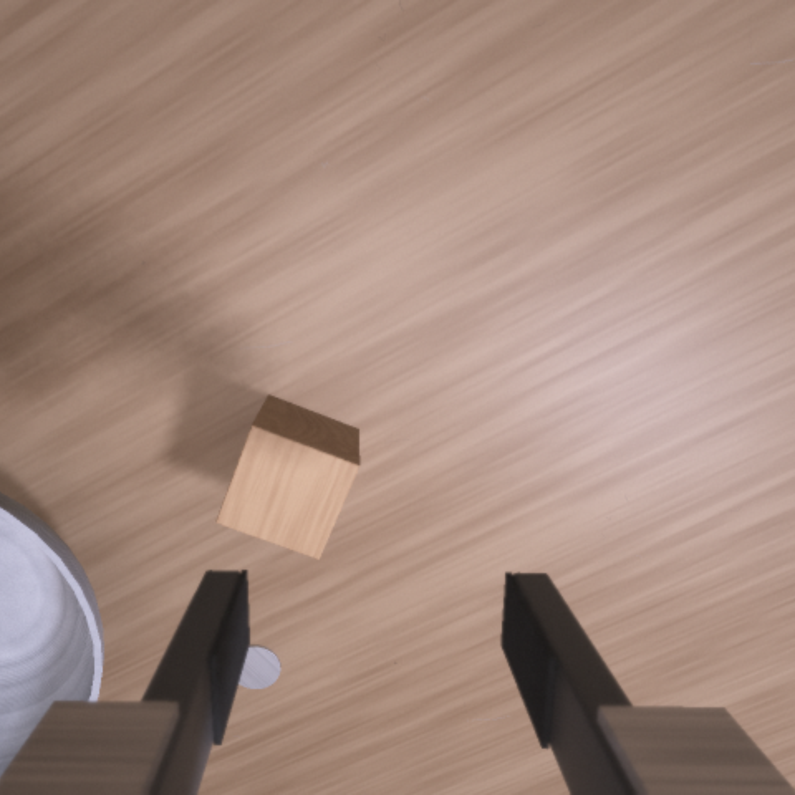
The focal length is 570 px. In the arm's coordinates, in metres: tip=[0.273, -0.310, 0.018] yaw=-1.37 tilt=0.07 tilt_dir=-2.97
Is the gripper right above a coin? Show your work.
Coin: at (260, 668)
Going straight down, the gripper lands at: (366, 436)
Gap right in the picture: about -0.049 m
Gap up in the picture: about -0.116 m
Picture right, in the arm's axes = (cos(yaw), sin(yaw)) = (cos(-1.37), sin(-1.37)) = (0.199, -0.980)
Picture up, in the arm's axes = (-sin(yaw), cos(yaw)) = (0.980, 0.199)
Move = gap right * picture right + gap up * picture up = -0.049 * (0.199, -0.980) + (-0.116) * (0.980, 0.199) = (-0.123, 0.025) m
Goal = tip + move = (0.273, -0.310) + (-0.123, 0.025) = (0.150, -0.285) m
Length of the move = sqrt((-0.123)^2 + 0.025^2) = 0.126 m
Lined up (within 0.02 m)? 0.126 >= 0.02, so no
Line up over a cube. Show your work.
Cube: at (292, 477)
Going straight down, the gripper lands at: (366, 436)
Gap right in the picture: about -0.027 m
Gap up in the picture: about -0.002 m
Picture right, in the arm's axes = (cos(yaw), sin(yaw)) = (cos(-1.37), sin(-1.37)) = (0.199, -0.980)
Picture up, in the arm's axes = (-sin(yaw), cos(yaw)) = (0.980, 0.199)
Move = gap right * picture right + gap up * picture up = -0.027 * (0.199, -0.980) + (-0.002) * (0.980, 0.199) = (-0.007, 0.026) m
Goal = tip + move = (0.273, -0.310) + (-0.007, 0.026) = (0.266, -0.284) m
Length of the move = sqrt((-0.007)^2 + 0.026^2) = 0.027 m
Lined up already (within 0.02 m)? 0.027 >= 0.02, so no
